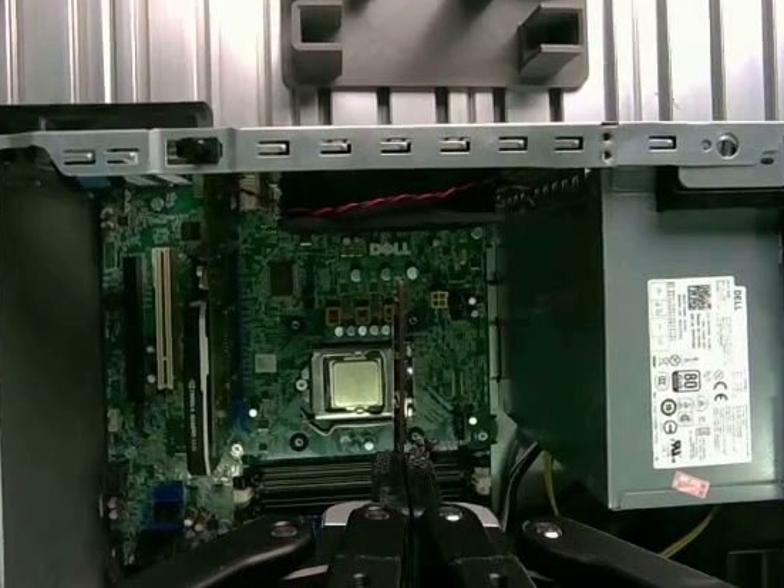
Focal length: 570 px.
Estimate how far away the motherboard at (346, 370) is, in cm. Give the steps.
True size ≈ 24.2 cm
Opposite edges: (107, 377), (489, 366)
Apparent size = √((489 - 107)² + (377 - 366)²) = 382 px
Depth = focal length · true size / apparent size = 570 · 24.2 / 382 = 36.1 cm
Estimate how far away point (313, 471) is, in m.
0.358
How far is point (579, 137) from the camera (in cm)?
21.2
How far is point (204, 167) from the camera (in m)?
0.202
